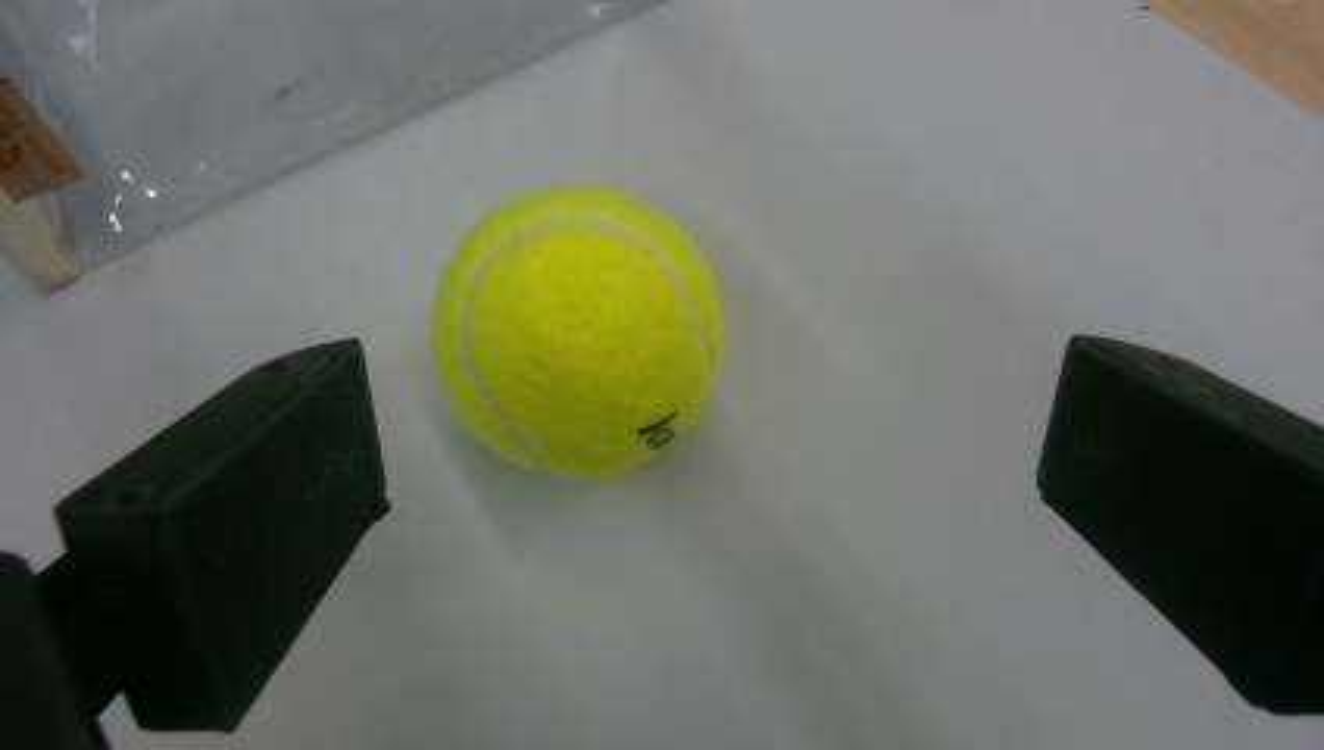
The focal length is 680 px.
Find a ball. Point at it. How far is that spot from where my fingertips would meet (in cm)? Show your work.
Where the fingertips would meet: pixel (714, 414), depth ≈ 11.2 cm
Ball: pixel (576, 329), depth ≈ 13.1 cm
Ahead = object depth − fingertip depth = 13.1 − 11.2 = 1.9 cm
Right of the fingertips ≈ -2.5 cm
Down from the fingertips ≈ -1.5 cm
Total distance = √(ahead² + right² + down²) = √(1.9² + (-2.5)² + (-1.5)²) = 3.5 cm
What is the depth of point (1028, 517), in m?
0.177
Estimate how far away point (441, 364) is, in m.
0.147
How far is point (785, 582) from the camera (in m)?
0.170
